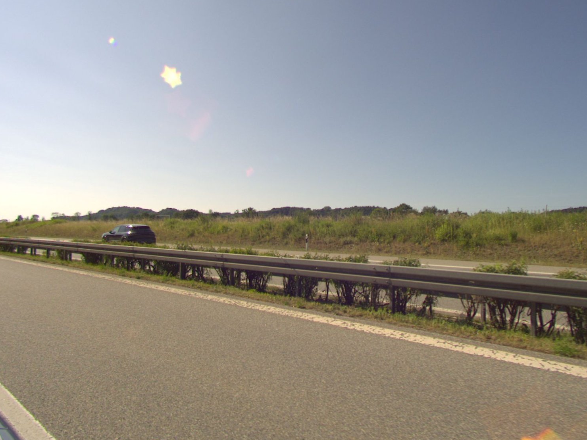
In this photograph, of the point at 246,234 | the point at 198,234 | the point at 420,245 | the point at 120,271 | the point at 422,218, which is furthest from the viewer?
the point at 198,234

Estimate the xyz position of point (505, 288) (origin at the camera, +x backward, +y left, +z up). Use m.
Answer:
(-4.91, -2.64, -0.83)

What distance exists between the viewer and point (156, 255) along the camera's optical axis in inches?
416

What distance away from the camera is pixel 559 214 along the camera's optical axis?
2271 centimetres

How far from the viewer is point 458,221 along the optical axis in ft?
79.5

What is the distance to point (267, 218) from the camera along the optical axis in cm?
3716

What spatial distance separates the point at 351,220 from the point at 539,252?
13470 mm

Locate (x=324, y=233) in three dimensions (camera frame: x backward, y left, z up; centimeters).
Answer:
(-2918, -234, -100)

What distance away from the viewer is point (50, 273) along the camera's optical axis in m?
11.7

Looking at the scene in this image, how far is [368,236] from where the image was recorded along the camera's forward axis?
1042 inches

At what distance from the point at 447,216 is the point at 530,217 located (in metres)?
4.67

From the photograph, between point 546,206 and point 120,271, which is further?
point 546,206

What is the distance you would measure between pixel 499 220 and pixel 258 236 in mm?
18027

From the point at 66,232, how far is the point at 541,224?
6031cm

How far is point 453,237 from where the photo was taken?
76.8 ft

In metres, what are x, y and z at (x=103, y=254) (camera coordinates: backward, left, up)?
(-12.34, 5.87, -1.04)

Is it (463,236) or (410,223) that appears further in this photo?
(410,223)

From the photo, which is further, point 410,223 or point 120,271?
point 410,223

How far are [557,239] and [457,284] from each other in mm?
18724

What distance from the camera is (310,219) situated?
34.8 meters

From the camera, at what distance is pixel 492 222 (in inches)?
943

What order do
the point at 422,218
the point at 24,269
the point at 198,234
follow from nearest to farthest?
the point at 24,269 < the point at 422,218 < the point at 198,234

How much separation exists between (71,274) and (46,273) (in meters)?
1.01
